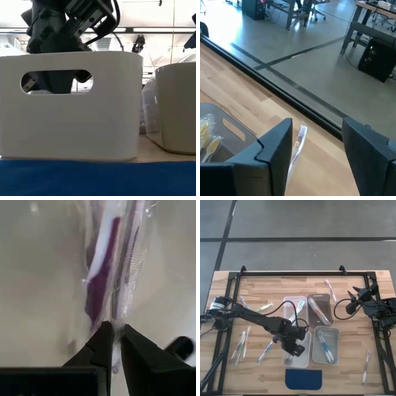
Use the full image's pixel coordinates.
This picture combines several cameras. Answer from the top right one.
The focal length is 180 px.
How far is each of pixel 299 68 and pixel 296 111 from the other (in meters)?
1.916

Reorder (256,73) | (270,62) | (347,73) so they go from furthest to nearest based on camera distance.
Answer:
(347,73) > (270,62) > (256,73)

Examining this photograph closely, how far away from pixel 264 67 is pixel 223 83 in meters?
1.723

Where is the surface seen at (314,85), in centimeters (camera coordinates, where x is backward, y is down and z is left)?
(-210.9, -15.3, -20.0)

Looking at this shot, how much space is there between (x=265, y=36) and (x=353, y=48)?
1610 mm

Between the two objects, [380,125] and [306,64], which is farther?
[306,64]

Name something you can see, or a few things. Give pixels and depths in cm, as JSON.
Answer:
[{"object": "brush", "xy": [302, 134], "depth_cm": 39.4}]

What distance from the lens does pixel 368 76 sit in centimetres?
257.3

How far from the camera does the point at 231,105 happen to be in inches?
16.80

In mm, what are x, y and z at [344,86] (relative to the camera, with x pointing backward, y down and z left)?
(-2212, -141, -580)

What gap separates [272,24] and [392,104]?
2513mm

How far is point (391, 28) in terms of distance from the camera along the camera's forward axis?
356.2 centimetres

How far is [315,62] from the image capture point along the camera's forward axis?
2555 millimetres

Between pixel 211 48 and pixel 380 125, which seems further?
pixel 380 125

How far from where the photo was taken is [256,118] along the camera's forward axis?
1.350 feet

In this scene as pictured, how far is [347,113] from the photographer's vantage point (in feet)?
6.018

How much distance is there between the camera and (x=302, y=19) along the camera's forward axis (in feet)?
12.261

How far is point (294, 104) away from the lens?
1.523 ft
